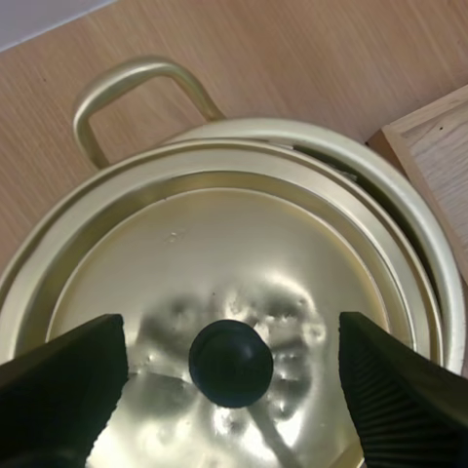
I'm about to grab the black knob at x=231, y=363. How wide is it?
2.6 cm
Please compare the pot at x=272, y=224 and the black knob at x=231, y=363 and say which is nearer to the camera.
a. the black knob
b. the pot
a. the black knob
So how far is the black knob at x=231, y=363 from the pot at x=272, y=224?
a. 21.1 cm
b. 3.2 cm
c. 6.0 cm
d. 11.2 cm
c. 6.0 cm
